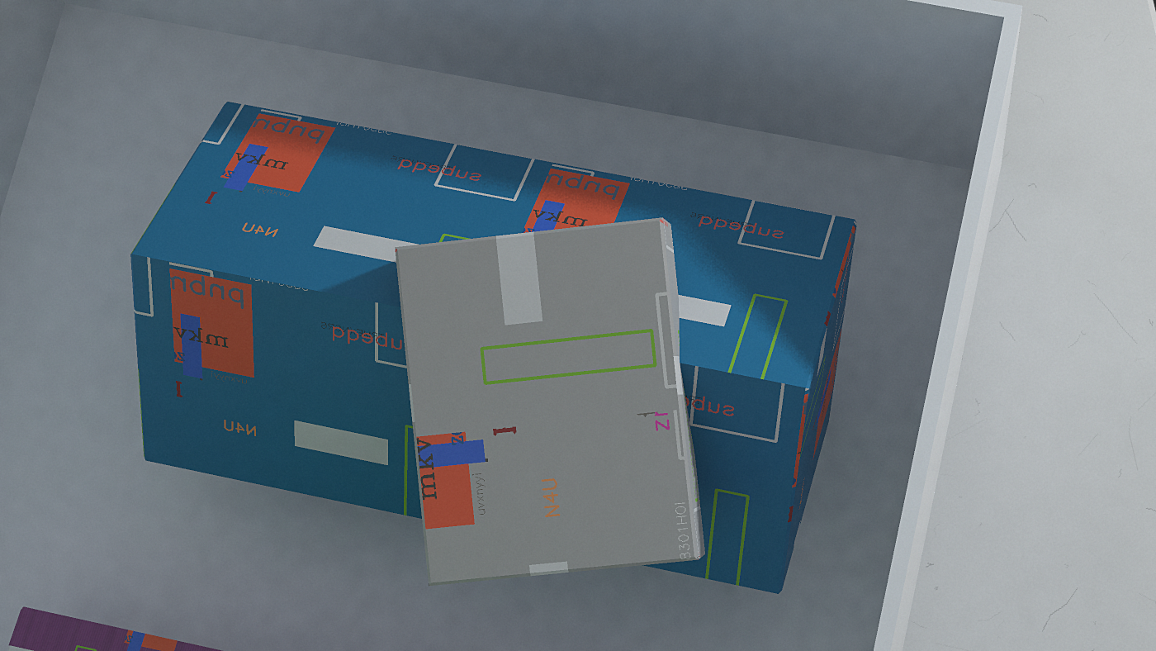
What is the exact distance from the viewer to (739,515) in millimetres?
739

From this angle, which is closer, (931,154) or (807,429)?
(807,429)

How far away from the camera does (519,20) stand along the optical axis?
79.7 cm

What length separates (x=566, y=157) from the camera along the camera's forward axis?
0.842m

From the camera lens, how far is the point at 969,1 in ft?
2.356

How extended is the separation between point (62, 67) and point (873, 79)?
260 mm

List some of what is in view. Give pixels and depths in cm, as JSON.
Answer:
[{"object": "box", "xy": [549, 402], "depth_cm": 70.7}]

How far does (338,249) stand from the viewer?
29.20 inches

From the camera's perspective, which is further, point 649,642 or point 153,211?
point 153,211

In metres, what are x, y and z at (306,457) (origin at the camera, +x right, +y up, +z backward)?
(-0.075, -0.036, -0.766)

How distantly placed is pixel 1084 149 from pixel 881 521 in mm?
130

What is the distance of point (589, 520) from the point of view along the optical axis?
705mm

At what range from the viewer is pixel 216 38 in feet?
2.838

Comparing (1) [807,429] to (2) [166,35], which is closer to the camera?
(1) [807,429]

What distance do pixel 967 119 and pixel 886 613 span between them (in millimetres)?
177

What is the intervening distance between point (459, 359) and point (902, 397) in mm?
160

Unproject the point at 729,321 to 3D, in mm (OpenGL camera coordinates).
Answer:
(40, 1, -726)

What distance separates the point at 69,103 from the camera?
0.863 m
